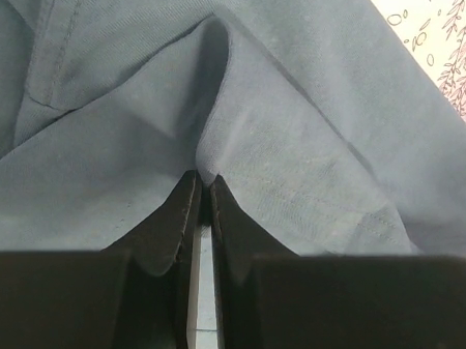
<question>How far does the hand need to go straight ahead to be even with the cloth located at (213, 104), in inches?</question>
<answer>0.7 inches.</answer>
